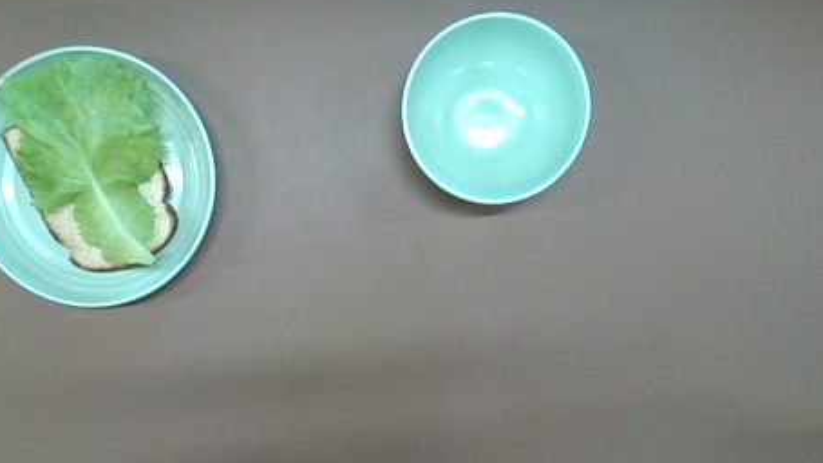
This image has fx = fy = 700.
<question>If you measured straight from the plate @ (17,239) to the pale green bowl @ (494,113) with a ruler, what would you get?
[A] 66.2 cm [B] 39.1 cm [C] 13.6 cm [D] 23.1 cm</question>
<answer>[B] 39.1 cm</answer>
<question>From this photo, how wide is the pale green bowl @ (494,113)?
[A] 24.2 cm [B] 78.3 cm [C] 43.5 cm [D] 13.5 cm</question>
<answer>[D] 13.5 cm</answer>
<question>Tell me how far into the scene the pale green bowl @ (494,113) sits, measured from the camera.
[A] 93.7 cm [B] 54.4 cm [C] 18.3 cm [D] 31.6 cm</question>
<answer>[B] 54.4 cm</answer>
